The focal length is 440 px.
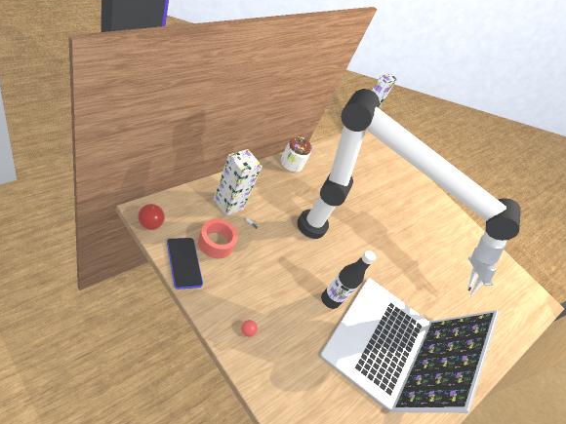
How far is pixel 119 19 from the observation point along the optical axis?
6.243 ft

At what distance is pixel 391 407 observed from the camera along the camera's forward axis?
1103 millimetres

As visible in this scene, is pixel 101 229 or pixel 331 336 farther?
pixel 101 229

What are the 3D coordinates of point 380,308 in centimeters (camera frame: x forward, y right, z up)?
(129.2, 28.1, -28.2)

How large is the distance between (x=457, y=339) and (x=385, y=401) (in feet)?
0.827

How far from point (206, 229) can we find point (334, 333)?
1.473 ft

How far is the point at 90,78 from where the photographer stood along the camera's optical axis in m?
1.154

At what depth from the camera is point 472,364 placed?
106.7 centimetres

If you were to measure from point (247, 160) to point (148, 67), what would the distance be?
0.392 metres

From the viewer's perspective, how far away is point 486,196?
3.728 ft

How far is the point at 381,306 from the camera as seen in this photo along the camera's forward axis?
51.11 inches

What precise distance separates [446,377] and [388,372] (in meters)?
0.145

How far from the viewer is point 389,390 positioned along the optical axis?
44.53 inches

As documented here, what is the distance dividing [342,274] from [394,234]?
0.444 meters

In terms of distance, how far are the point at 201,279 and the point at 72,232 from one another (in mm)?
1249

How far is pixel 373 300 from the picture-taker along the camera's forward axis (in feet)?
4.271

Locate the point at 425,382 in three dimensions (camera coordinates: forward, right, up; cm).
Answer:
(110.8, 35.6, -42.8)

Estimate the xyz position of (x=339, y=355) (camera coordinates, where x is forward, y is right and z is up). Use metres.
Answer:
(1.145, 0.146, -0.375)

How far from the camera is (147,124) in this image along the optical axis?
4.661 ft
